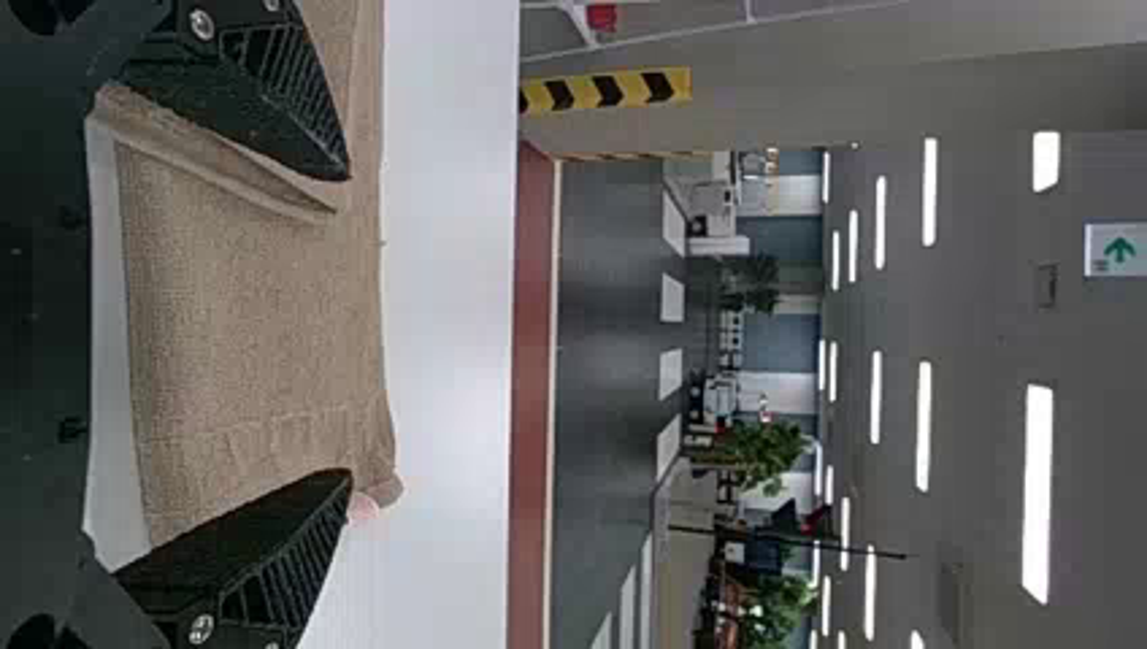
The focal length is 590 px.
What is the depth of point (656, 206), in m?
6.21
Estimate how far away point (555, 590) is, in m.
3.43
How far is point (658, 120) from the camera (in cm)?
241.5
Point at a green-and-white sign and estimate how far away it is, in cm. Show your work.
Pixel: (1113, 239)
Opposite edges: (1115, 225), (1115, 274)
Size in the image = 274 - 225 = 49 px
True size ≈ 20.6 cm
Distance from the camera = focal length * true size / size in the image = 590 * 20.6 / 49 = 248.0 cm
